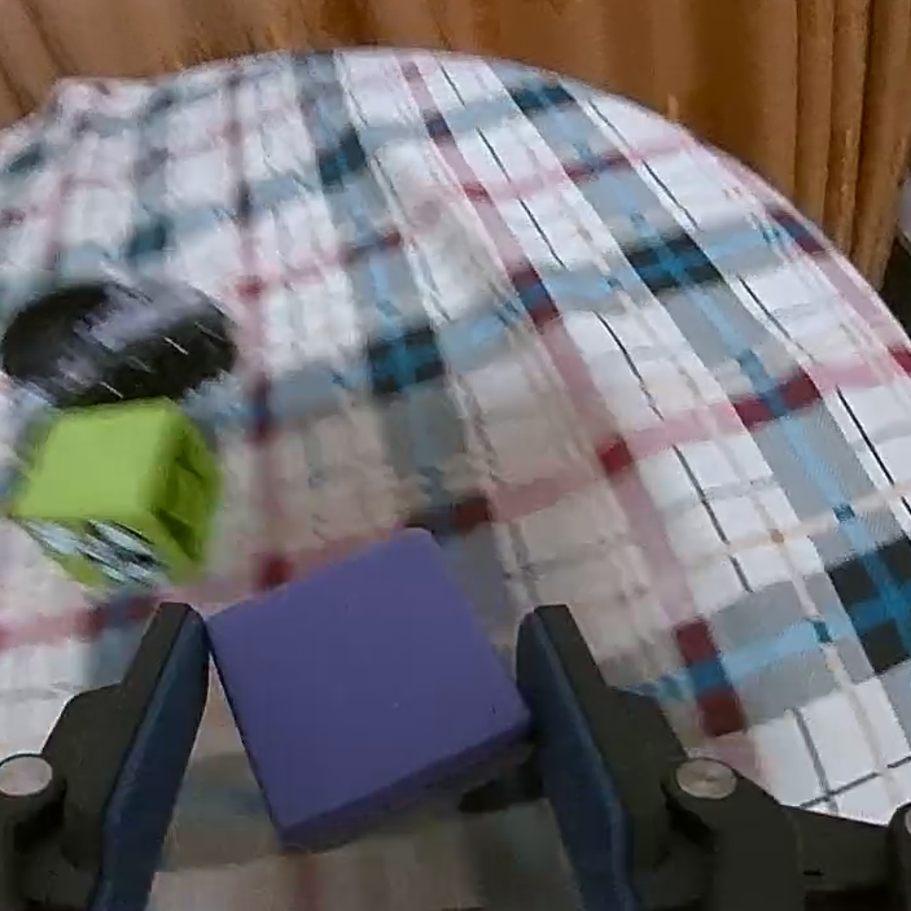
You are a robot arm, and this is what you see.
I'd like to know the distance between the green block near (122, 486) and the purple square block near (373, 697). Give it in cm. Number only. Answer: 8.8
Let's figure out how wide the purple square block near (373, 697) is. Give it in cm. Number only. Answer: 3.6
Quick one: is the green block near (122, 486) under 7 centimeters wide? Answer: yep
What is the distance between the camera and the purple square block near (373, 697) in cm? Number only. Answer: 10.3
What is the depth value of the green block near (122, 486) in cm? Number only. Answer: 16.9
